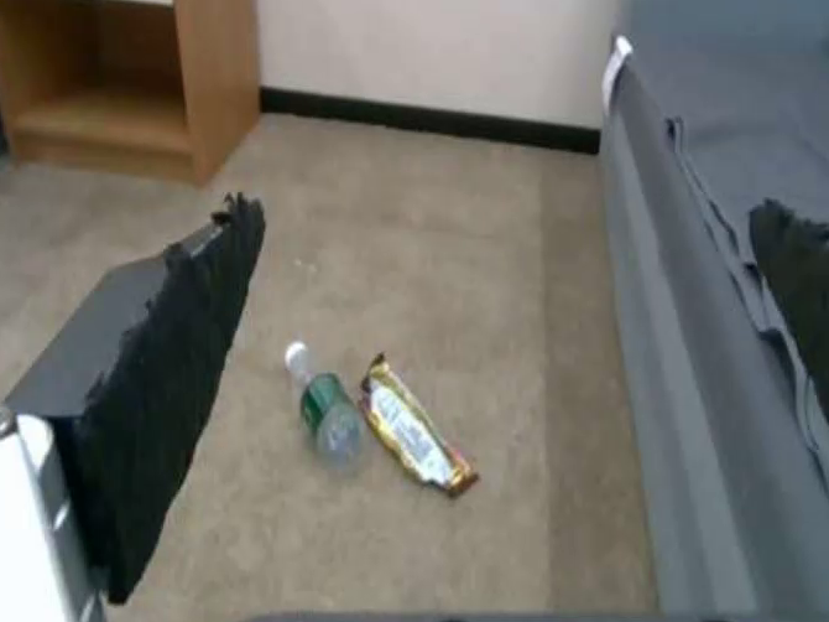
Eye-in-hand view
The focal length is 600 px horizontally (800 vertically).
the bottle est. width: 5.9 centimeters.
